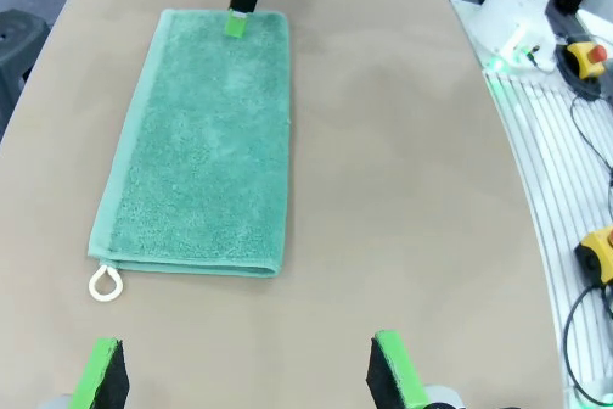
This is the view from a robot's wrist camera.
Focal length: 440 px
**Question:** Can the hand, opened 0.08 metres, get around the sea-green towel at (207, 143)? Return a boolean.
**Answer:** false

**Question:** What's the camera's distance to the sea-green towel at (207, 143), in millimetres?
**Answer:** 441 millimetres

